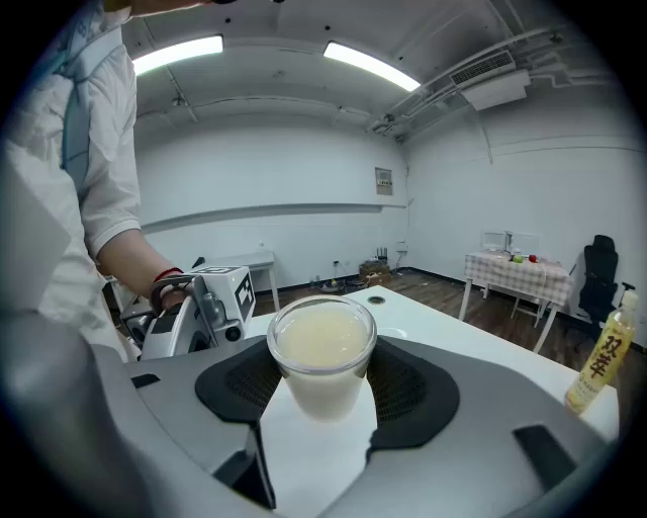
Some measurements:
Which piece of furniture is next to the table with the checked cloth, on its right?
A black office chair
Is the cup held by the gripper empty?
No, it has cloudy liquid in it.
Is the gap between the camera and the cup located at (321, 355) smaller than 0.03 m?
no
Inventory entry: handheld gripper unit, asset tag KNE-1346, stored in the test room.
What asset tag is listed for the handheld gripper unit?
KNE-1346
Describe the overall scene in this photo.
A gripper holds a clear cup of cloudy, pale liquid above a white table in a white-walled room with a dark wood-look floor. A person in a white short-sleeved top stands on the left with a hand on another device, and a bottle with a yellow label is on the right. In the background are a table with a checked cloth and a black office chair.
The surface at (412, 231) is less than 4 m from camera, true?
yes
